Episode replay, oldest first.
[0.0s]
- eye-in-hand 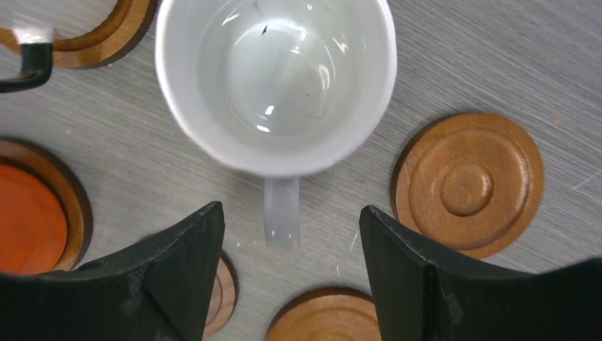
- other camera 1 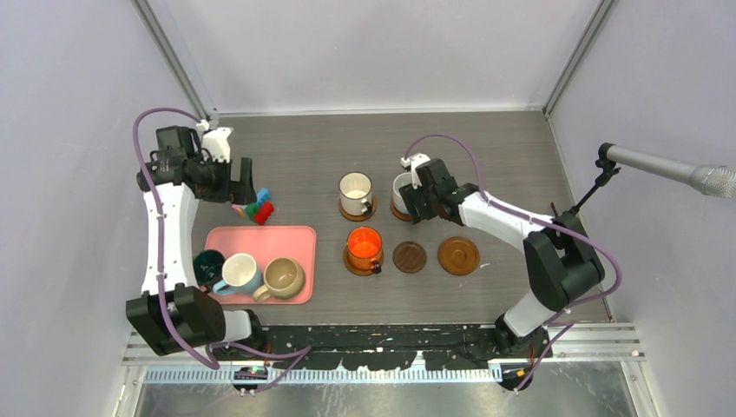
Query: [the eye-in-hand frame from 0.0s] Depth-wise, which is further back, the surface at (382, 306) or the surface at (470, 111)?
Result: the surface at (470, 111)
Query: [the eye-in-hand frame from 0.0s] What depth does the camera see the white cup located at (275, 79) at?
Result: ~20 cm
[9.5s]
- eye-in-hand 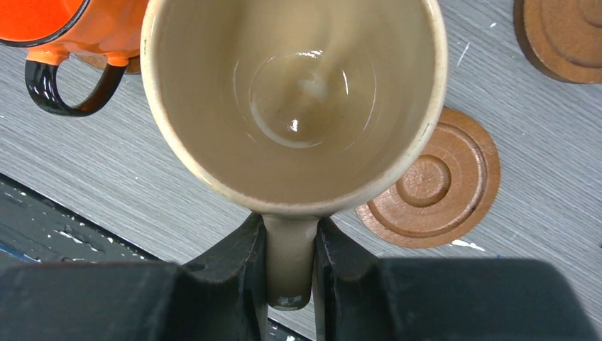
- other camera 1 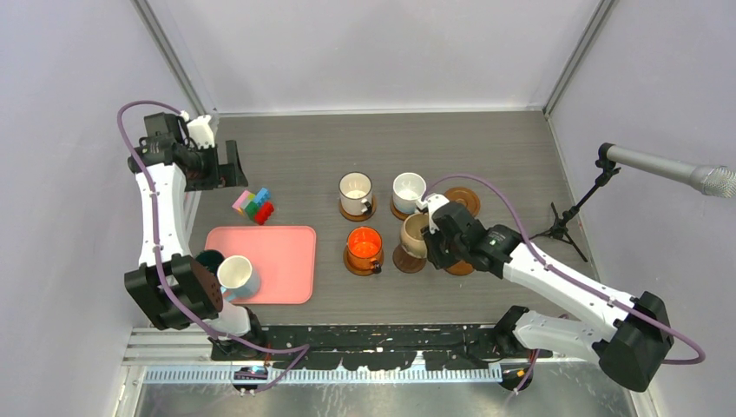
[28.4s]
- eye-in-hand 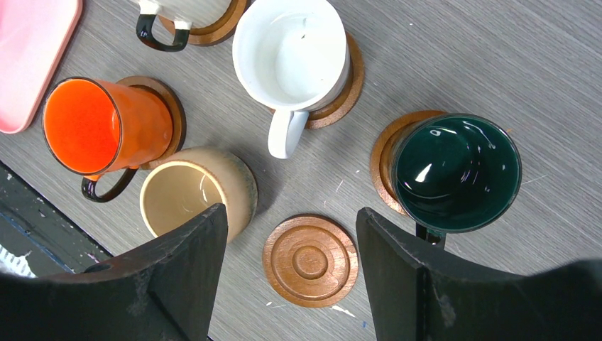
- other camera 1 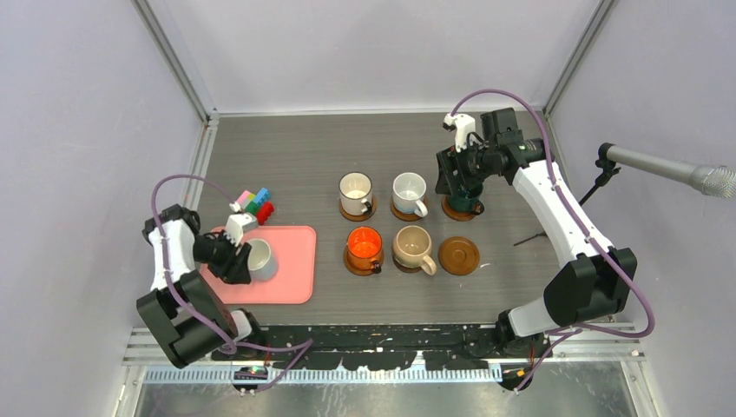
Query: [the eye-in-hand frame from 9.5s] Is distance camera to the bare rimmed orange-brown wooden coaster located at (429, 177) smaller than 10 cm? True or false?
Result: false
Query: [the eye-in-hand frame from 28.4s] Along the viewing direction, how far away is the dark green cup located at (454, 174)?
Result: ~30 cm
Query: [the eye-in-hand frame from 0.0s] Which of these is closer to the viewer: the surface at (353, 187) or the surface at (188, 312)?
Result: the surface at (188, 312)
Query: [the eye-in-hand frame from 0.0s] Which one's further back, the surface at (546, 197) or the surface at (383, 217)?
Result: the surface at (546, 197)
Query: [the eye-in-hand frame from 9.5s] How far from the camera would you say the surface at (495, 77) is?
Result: ~22 cm
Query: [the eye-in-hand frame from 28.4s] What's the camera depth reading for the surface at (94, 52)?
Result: ~37 cm
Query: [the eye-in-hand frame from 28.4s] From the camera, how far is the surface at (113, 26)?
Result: ~36 cm
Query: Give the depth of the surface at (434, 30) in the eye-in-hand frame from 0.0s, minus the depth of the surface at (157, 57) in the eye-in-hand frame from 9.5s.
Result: 12 cm
